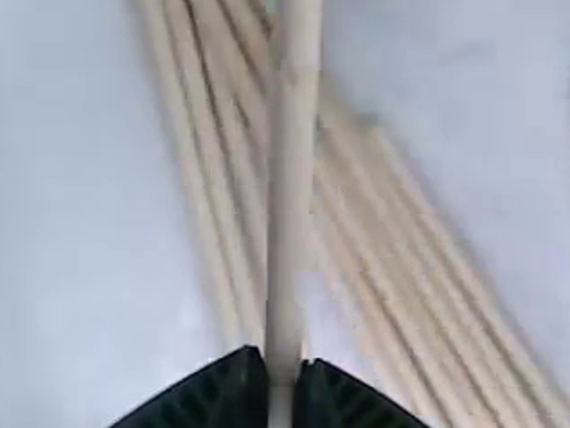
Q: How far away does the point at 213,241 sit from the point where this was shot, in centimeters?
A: roughly 21.6cm
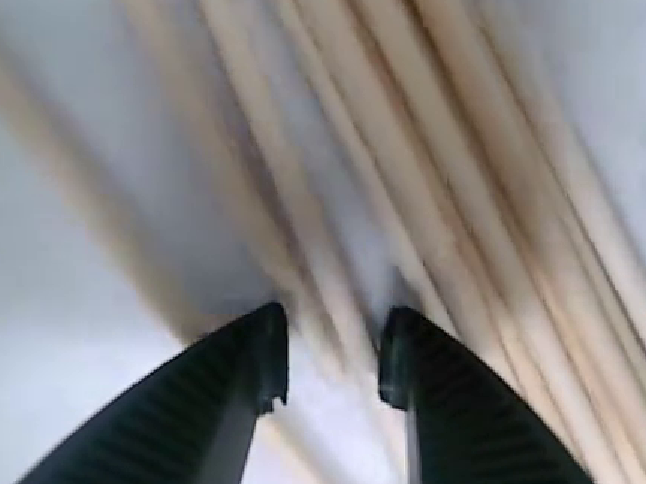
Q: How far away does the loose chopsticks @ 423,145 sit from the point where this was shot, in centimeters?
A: roughly 12.8cm
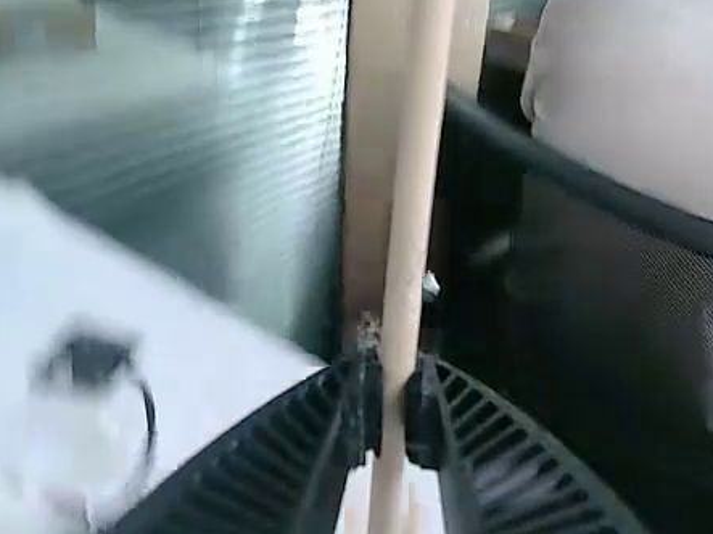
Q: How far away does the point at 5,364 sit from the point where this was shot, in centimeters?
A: roughly 56.1cm
